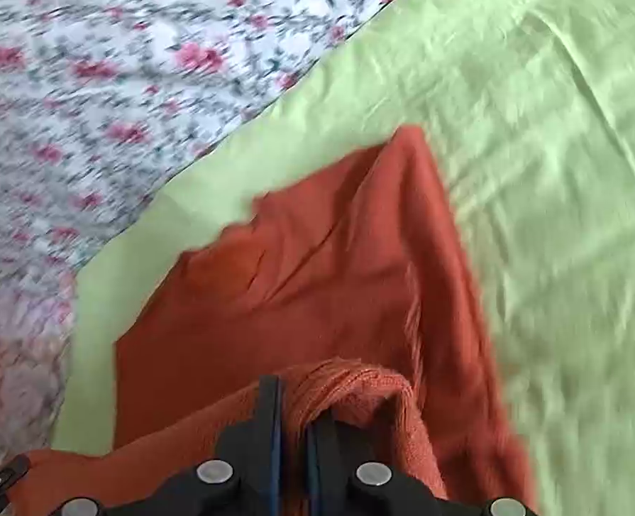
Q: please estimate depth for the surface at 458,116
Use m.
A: 0.261
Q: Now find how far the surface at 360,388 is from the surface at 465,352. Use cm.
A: 11.9
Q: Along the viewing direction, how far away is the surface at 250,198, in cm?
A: 42.7
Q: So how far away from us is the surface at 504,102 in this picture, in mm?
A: 239
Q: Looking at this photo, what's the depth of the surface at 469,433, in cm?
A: 17.9
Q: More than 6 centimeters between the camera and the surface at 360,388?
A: Yes
